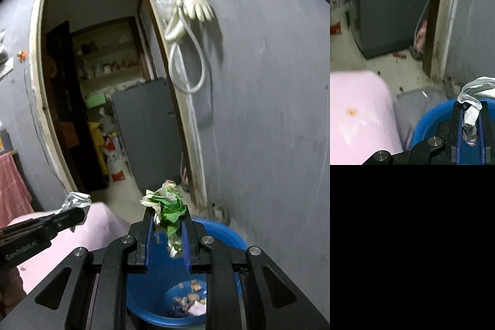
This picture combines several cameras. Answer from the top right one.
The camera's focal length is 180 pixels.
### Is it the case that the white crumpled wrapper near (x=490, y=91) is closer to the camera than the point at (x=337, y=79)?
Yep.

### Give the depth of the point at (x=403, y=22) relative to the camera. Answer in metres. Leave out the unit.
1.086

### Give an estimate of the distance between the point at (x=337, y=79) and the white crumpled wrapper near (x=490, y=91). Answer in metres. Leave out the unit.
0.237

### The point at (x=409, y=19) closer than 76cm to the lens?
Nope.

